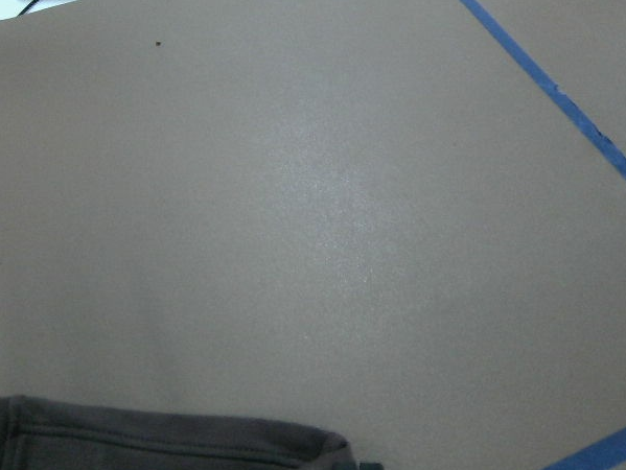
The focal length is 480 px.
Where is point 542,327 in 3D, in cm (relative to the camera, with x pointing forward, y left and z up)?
(21.8, -10.4, -4.2)

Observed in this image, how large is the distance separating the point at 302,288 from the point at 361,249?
0.118ft

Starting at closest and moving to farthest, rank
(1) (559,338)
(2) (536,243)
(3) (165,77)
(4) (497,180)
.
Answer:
1. (1) (559,338)
2. (2) (536,243)
3. (4) (497,180)
4. (3) (165,77)

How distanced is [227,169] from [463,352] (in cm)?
15.7

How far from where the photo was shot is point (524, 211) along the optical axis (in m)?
0.249

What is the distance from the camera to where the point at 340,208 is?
0.256 meters

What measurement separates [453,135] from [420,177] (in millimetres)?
37

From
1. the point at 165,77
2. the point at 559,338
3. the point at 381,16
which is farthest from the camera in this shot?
the point at 381,16

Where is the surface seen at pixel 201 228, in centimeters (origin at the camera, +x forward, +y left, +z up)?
(25.4, 5.9, 0.4)

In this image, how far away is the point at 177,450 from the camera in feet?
0.649

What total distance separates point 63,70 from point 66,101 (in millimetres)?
32

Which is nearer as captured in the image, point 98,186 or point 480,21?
point 98,186

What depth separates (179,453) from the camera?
19.8 cm

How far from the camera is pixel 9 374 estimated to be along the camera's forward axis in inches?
8.61

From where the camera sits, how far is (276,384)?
0.211 m

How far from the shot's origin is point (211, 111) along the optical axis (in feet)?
0.977

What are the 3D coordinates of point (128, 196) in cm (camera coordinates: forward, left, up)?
(26.7, 10.2, 2.1)

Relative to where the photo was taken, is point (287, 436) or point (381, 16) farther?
point (381, 16)

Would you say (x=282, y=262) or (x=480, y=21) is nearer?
(x=282, y=262)

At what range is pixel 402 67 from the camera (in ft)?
1.015

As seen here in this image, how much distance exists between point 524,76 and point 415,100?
72mm

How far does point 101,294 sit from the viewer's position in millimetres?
237

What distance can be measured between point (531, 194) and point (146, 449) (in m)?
0.221
